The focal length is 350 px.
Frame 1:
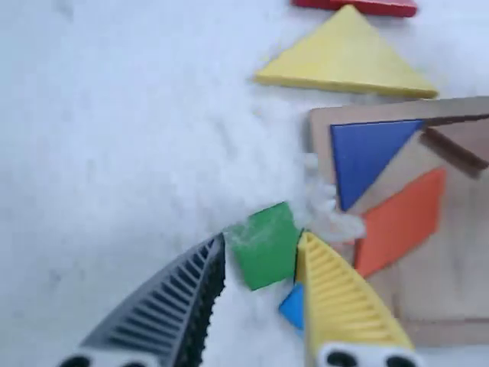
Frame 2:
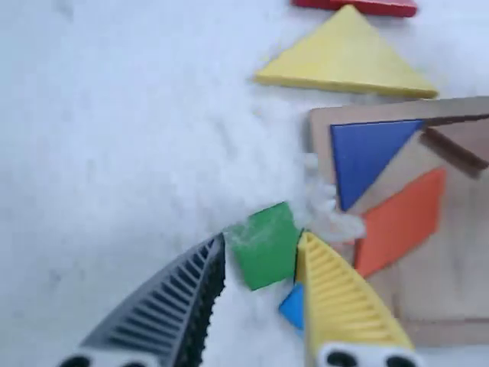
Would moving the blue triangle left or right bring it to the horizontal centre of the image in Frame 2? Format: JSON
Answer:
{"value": "left"}
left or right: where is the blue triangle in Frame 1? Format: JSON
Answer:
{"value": "right"}
